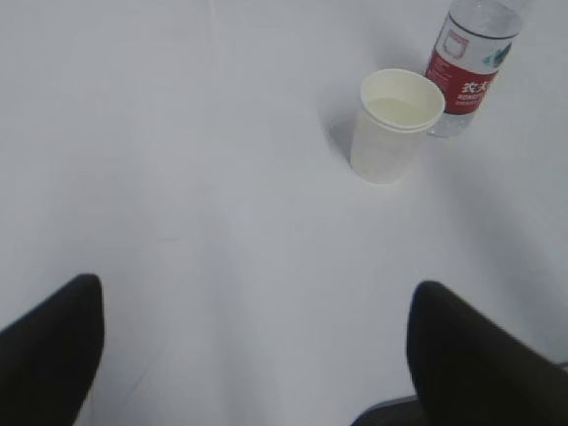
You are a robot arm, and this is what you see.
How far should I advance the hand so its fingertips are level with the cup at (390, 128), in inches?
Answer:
11.4 in from the fingertips.
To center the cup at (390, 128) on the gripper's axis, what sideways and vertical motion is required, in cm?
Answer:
The gripper should go 11.1 cm to the right and 3.9 cm down.
